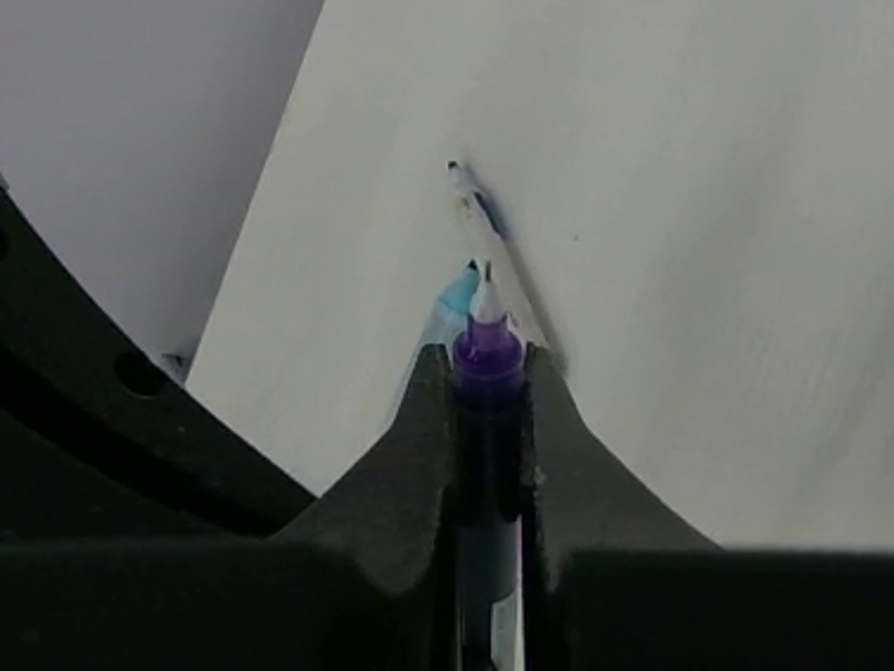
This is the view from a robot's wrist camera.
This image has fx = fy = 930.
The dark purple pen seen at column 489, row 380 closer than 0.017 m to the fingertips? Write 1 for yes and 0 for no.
0
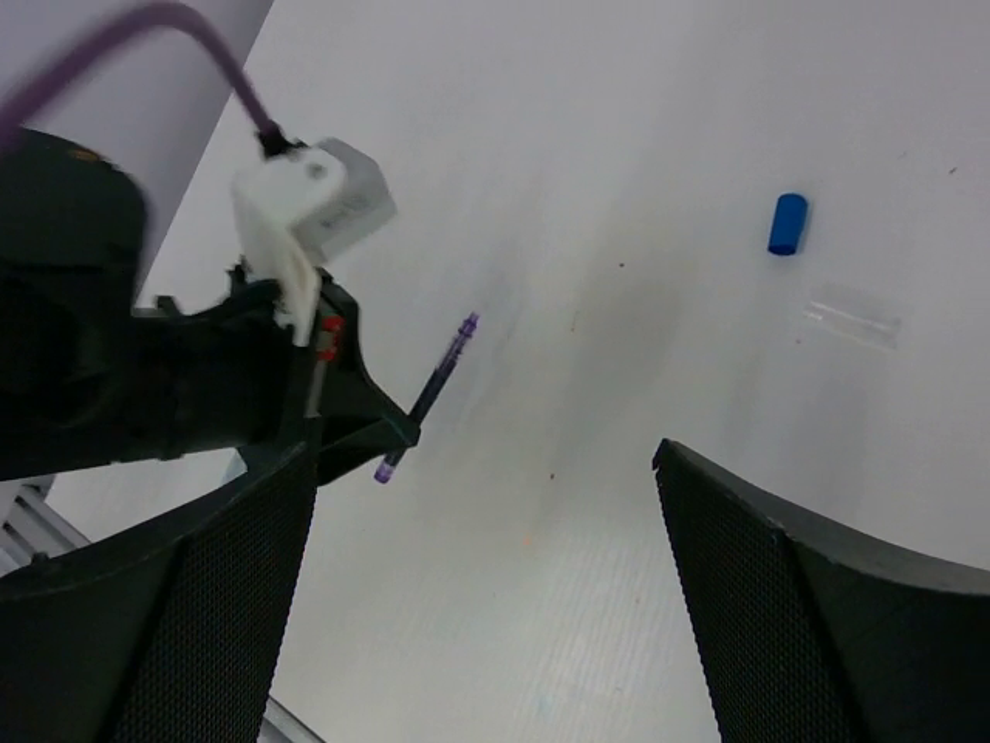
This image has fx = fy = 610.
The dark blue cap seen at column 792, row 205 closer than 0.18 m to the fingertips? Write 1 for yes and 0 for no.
0
